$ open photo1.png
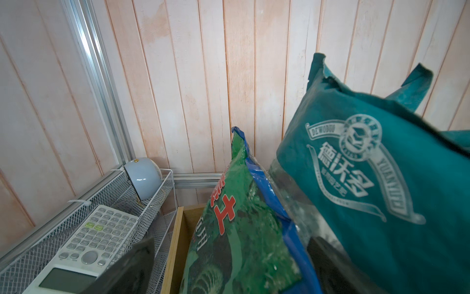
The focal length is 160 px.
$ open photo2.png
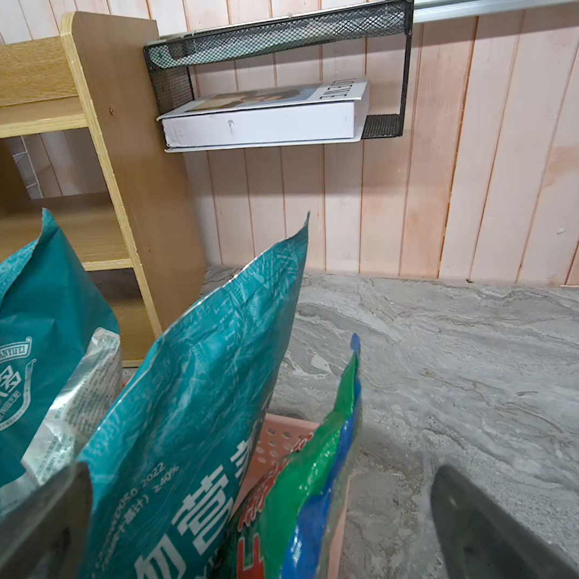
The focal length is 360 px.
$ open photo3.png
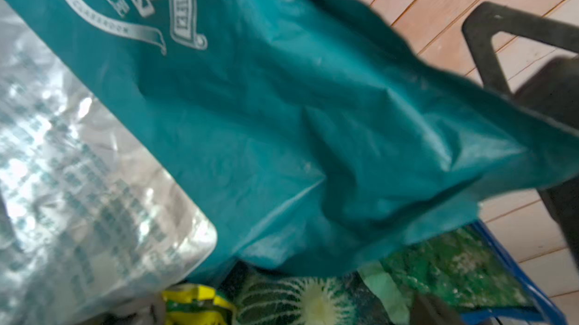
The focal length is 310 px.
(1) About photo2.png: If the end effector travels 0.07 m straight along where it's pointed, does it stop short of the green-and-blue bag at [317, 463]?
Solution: no
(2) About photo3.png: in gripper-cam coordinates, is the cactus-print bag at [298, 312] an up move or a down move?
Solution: down
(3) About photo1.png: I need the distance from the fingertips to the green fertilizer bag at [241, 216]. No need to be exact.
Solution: 0.03 m
